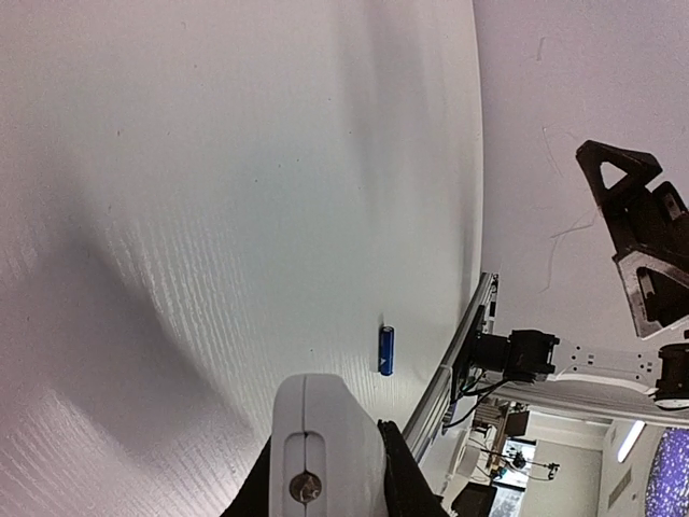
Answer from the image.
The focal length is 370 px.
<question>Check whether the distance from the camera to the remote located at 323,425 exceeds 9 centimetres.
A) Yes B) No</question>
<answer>B) No</answer>
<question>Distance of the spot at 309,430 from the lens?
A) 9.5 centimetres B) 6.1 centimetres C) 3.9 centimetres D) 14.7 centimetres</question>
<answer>B) 6.1 centimetres</answer>
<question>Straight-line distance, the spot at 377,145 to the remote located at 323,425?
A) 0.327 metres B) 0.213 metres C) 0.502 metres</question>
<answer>B) 0.213 metres</answer>
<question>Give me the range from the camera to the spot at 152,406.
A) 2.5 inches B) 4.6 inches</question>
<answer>B) 4.6 inches</answer>
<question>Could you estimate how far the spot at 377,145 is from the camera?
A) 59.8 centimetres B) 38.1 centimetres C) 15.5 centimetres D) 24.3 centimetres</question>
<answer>D) 24.3 centimetres</answer>
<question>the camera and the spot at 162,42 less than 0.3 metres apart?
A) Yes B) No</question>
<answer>A) Yes</answer>
